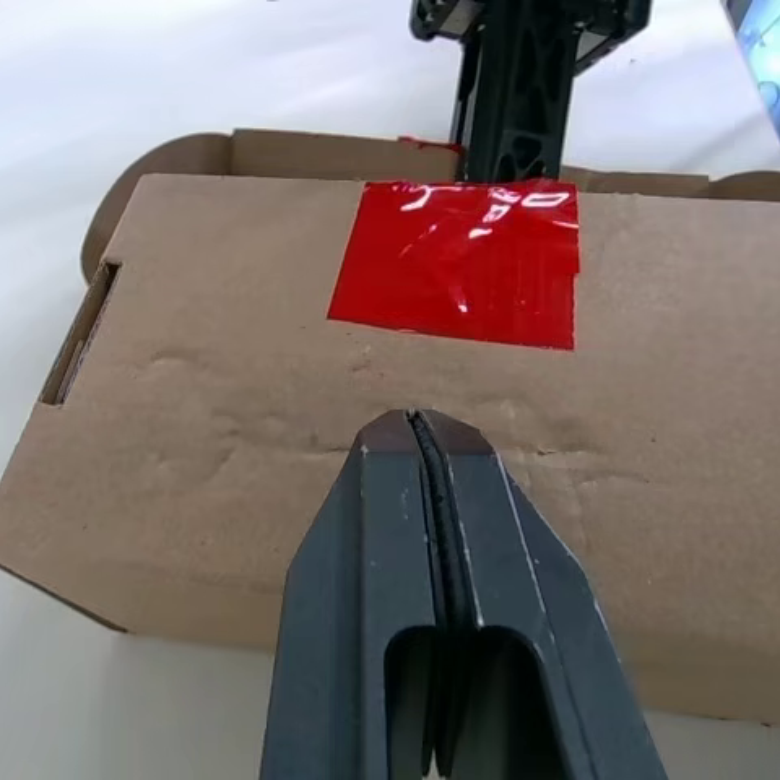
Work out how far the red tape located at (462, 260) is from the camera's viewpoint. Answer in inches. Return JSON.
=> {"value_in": 4.7}
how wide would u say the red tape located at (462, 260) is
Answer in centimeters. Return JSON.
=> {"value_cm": 4.3}
